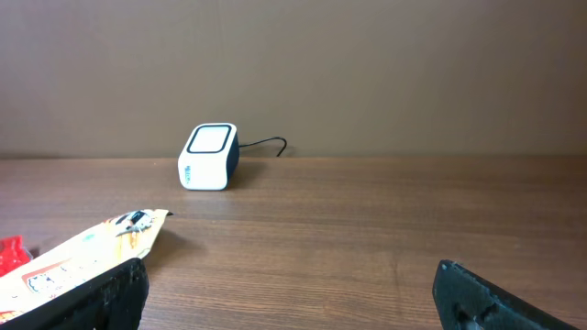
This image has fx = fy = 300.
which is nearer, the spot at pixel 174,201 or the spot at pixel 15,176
the spot at pixel 174,201
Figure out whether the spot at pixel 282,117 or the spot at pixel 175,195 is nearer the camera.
the spot at pixel 175,195
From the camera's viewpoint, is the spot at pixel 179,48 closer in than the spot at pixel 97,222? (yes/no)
no
